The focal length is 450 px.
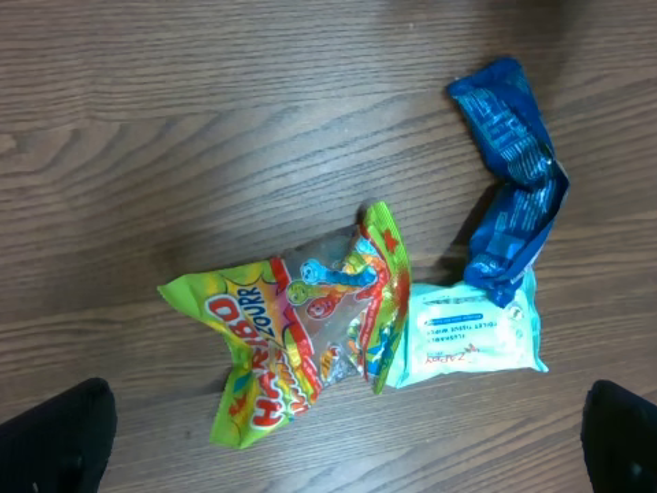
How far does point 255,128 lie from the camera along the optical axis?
31.7 centimetres

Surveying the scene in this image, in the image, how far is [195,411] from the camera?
0.335m

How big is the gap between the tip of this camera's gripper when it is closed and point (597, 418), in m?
0.050

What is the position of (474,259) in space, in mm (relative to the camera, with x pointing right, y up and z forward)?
(108, -10, 326)

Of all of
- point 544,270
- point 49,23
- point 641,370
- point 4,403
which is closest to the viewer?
point 49,23

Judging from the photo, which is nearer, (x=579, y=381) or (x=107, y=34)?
(x=107, y=34)

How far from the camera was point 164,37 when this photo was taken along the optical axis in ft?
0.987

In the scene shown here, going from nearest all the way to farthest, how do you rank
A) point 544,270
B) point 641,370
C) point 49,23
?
point 49,23
point 544,270
point 641,370

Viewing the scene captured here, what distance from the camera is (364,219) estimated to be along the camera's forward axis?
313 millimetres

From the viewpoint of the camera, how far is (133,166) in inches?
12.11

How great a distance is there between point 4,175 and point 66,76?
0.253 ft

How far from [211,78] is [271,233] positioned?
115mm

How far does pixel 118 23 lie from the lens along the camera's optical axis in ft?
0.969

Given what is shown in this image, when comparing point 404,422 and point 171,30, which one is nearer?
point 171,30

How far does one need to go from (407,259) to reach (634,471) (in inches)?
9.86

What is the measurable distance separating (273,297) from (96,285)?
0.130 meters

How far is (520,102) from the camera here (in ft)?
1.018

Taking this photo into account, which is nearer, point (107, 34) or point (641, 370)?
point (107, 34)

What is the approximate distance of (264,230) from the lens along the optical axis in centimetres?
32.7

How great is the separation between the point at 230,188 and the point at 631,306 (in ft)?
1.182

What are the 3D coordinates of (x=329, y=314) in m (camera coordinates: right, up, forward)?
(0.001, -0.044, 0.291)

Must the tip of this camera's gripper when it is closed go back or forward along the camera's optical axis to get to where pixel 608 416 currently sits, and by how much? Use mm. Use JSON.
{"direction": "back", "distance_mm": 19}

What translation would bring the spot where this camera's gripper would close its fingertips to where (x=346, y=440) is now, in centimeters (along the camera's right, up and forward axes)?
(1.3, -12.3, 26.3)

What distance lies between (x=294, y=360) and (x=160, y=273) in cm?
11.8

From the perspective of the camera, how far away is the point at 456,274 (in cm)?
35.5

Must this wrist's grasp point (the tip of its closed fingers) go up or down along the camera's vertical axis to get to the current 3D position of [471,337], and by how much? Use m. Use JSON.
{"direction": "down", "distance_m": 0.034}

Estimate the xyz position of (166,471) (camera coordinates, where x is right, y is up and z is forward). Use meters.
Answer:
(-0.122, -0.170, 0.338)
